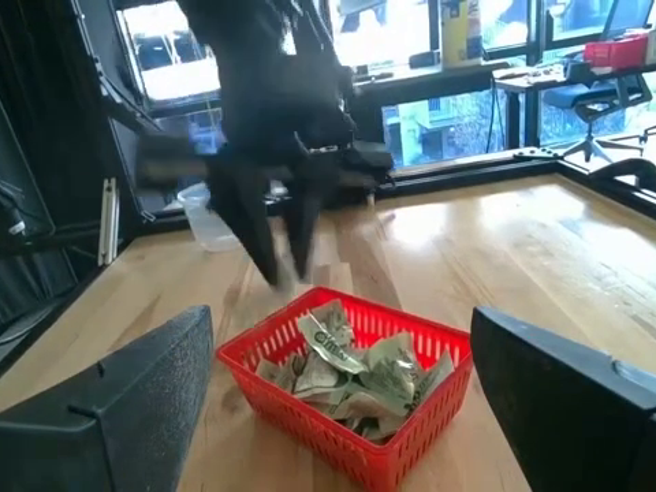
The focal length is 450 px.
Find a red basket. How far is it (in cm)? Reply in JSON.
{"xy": [375, 463], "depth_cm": 23.4}
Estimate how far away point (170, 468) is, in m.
0.082
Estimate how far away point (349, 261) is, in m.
0.558
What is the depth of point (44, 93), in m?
2.587
